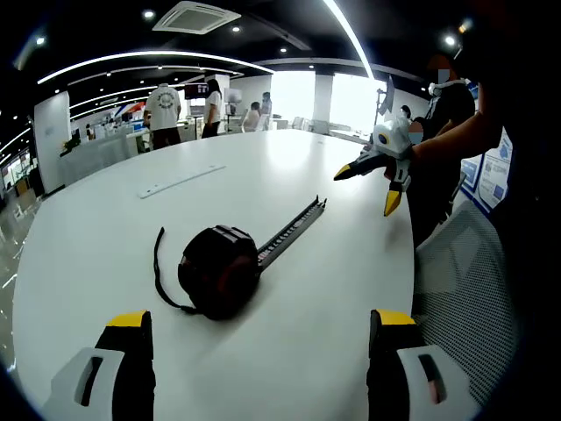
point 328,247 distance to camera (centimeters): 27.3
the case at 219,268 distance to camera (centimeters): 14.3
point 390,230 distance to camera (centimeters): 31.7
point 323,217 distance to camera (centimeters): 33.8
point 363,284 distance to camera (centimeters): 21.5
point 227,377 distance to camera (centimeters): 12.2
